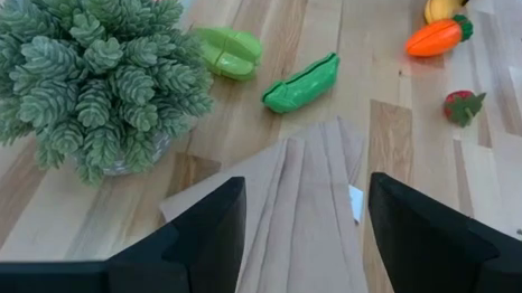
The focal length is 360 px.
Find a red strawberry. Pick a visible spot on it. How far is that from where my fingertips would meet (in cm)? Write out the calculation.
Where the fingertips would meet: at (306, 191), depth ≈ 11.0 cm
Red strawberry: at (462, 105), depth ≈ 37.0 cm
Ahead = object depth - fingertip depth = 37.0 - 11.0 = 26.0 cm
Right of the fingertips ≈ 18.4 cm
Down from the fingertips ≈ -4.2 cm
Total distance = √(ahead² + right² + down²) = √(26.0² + 18.4² + (-4.2)²) = 32.1 cm
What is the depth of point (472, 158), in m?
0.366
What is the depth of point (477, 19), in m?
0.500
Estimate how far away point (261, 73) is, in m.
0.382
